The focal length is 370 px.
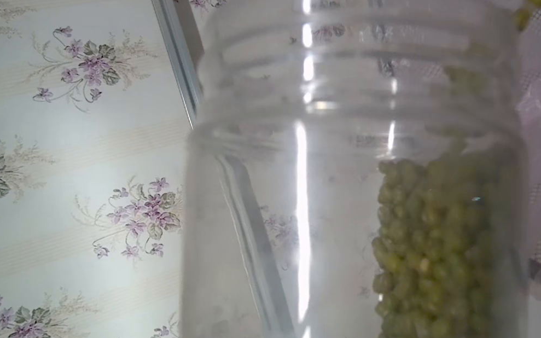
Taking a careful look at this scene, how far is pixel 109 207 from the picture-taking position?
62.5 cm

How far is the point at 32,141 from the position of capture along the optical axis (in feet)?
2.067

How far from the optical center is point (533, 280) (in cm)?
13.8

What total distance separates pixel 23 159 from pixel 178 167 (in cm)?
20.8

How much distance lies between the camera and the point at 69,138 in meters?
0.634

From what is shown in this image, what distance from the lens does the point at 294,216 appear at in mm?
71

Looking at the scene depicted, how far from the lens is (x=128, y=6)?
0.665 m

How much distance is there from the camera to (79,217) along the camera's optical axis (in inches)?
24.40

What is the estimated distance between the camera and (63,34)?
653mm

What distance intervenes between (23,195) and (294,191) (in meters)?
0.651

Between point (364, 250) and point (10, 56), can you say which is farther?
point (10, 56)

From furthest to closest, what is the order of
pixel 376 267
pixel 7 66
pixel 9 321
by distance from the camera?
pixel 7 66
pixel 9 321
pixel 376 267

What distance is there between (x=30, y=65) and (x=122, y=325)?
0.387 metres

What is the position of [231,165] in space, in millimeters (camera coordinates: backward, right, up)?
(-80, -7, 0)

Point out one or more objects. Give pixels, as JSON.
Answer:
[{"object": "mung beans", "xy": [443, 322]}]

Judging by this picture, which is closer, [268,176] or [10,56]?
[268,176]

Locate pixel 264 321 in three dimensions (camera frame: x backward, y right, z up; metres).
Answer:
(-0.071, -0.001, -0.027)

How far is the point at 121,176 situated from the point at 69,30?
22.2cm
